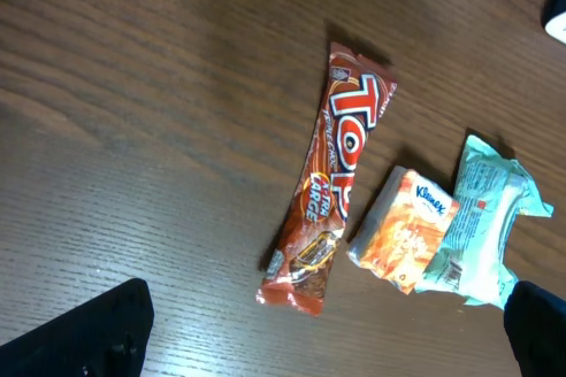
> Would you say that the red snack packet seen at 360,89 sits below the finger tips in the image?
no
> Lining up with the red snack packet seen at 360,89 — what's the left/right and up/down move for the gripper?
0.8 in right / 0.7 in up
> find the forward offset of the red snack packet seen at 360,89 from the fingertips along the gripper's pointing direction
roughly 6.1 in
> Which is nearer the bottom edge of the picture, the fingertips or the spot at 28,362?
the spot at 28,362
